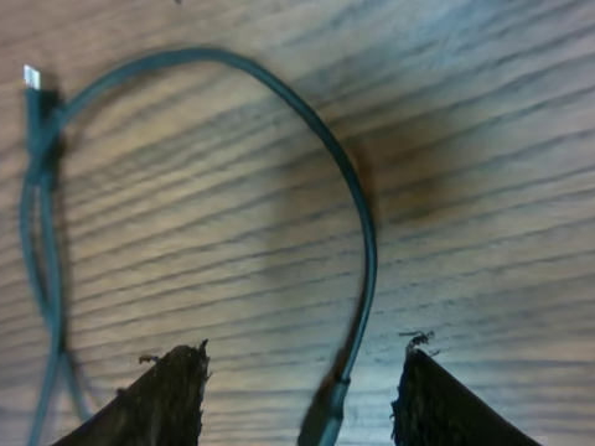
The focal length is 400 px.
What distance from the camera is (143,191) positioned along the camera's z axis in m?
0.15

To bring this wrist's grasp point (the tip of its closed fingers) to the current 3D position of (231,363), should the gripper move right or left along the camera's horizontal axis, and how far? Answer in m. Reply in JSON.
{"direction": "left", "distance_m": 0.028}

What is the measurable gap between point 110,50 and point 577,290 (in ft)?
0.57

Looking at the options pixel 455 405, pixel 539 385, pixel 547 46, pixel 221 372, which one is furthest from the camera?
pixel 221 372

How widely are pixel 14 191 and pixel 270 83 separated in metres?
0.11

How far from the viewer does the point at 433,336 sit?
13.7cm

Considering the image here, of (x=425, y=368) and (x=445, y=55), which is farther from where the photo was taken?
(x=445, y=55)

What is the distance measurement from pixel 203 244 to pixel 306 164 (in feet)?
0.16

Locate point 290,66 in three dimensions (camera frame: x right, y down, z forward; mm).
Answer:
(-2, -50, 127)

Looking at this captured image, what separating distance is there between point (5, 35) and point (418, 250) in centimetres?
16.5

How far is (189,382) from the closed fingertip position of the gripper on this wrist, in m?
0.03

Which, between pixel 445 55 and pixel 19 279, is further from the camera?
pixel 19 279

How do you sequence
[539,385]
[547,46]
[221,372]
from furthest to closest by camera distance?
[221,372]
[539,385]
[547,46]

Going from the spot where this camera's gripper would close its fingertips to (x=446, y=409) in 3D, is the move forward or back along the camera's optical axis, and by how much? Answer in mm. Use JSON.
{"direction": "back", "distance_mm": 28}

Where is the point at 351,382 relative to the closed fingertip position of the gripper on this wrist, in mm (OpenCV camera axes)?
(18, 25, 53)

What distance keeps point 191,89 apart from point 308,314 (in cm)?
8.8

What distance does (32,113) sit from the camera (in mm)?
150

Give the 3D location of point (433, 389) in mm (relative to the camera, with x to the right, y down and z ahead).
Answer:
(25, 31, 73)

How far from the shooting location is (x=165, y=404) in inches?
2.72

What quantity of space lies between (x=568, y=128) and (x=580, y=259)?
0.04 meters

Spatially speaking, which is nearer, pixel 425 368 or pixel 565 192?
pixel 425 368

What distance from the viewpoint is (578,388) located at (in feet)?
0.43

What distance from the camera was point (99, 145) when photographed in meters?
0.15

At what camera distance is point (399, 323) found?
5.46 inches

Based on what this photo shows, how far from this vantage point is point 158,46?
0.442ft

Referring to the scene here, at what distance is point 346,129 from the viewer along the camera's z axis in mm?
128

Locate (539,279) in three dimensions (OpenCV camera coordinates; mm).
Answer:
(77, 18, 125)
